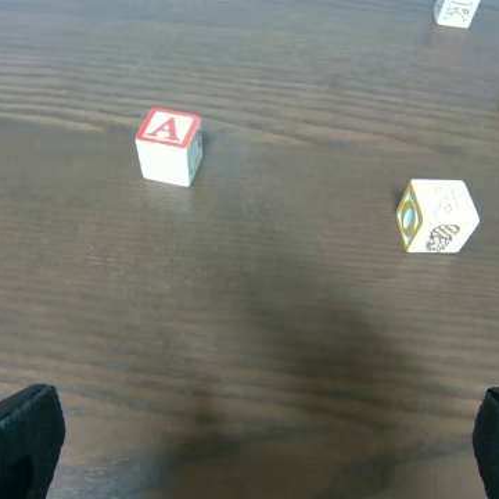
Question: 6 centimeters: is the butterfly block located at (438, 219) wider than that? Write 1 for yes and 0 for no.
Answer: 0

